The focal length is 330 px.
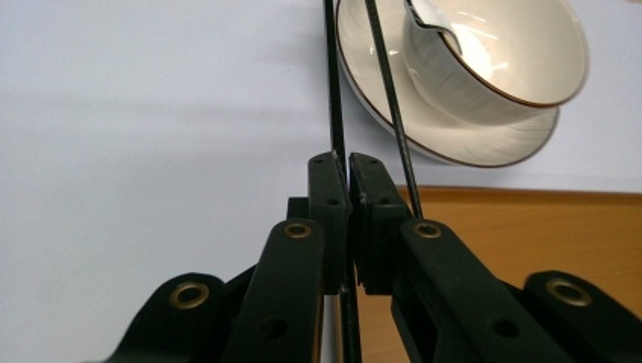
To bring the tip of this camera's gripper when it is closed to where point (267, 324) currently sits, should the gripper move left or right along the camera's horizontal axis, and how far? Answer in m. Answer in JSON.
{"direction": "left", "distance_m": 0.018}

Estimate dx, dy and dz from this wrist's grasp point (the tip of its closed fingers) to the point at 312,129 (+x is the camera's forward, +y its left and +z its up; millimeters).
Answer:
(106, 15, 37)

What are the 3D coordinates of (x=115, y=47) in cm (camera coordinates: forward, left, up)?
(19.7, 12.4, 8.1)

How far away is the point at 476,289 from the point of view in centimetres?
5.7

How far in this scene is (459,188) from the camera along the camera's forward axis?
0.717ft

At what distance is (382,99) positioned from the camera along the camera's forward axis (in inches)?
8.94

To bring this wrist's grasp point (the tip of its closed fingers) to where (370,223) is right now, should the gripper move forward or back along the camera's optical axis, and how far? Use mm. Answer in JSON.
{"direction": "back", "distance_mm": 29}

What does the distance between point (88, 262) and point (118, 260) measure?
0.043 feet

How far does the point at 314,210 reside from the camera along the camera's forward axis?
0.082 metres

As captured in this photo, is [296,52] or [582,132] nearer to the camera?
[296,52]

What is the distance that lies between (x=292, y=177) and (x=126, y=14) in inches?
5.82

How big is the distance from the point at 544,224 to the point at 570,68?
4.25 inches

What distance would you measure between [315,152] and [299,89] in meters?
0.046

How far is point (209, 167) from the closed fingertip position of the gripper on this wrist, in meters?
0.109

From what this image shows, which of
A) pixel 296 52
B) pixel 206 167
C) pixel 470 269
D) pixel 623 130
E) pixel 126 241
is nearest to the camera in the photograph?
pixel 470 269

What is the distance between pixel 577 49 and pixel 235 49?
222 mm

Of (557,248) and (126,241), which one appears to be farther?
(557,248)

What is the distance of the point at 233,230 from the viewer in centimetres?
18.3

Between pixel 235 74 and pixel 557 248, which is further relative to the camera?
pixel 557 248

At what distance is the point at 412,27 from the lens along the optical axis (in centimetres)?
19.1

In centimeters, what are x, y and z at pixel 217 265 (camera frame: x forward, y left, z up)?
(17.5, 5.5, -4.5)

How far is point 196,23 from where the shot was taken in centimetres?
21.8

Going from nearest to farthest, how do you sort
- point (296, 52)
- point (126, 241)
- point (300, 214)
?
point (300, 214)
point (126, 241)
point (296, 52)

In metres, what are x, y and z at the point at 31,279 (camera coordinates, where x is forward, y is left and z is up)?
(0.150, 0.134, -0.045)

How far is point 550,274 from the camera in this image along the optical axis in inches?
2.49

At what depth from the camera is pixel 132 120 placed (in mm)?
187

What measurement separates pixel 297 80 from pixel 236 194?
0.297 feet
